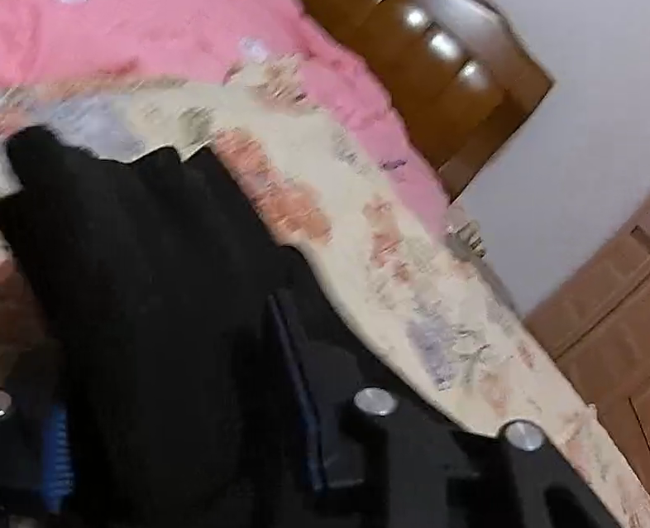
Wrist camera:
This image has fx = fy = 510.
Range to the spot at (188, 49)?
529 millimeters
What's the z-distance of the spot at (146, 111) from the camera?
239 millimeters
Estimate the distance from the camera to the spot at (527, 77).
1617 millimeters
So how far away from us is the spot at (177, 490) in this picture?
91 millimeters
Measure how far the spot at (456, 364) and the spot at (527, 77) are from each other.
1538 millimeters
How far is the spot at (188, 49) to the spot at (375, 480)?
556 millimeters
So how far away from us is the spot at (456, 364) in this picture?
396 millimeters
